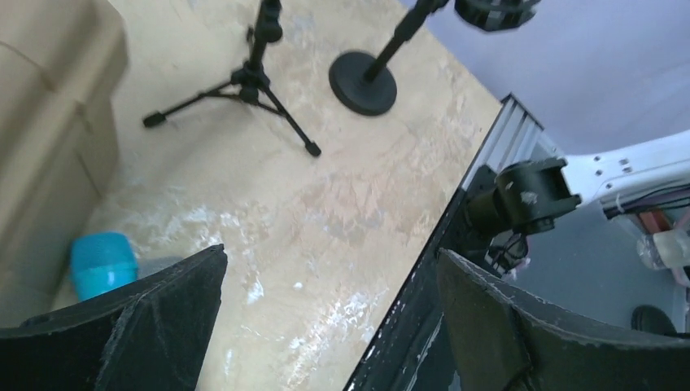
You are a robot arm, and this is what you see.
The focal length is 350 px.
Query: Does the round-base stand at (363,81) lie closer than 80 centimeters to the tips of the claw?
A: Yes B: No
Result: A
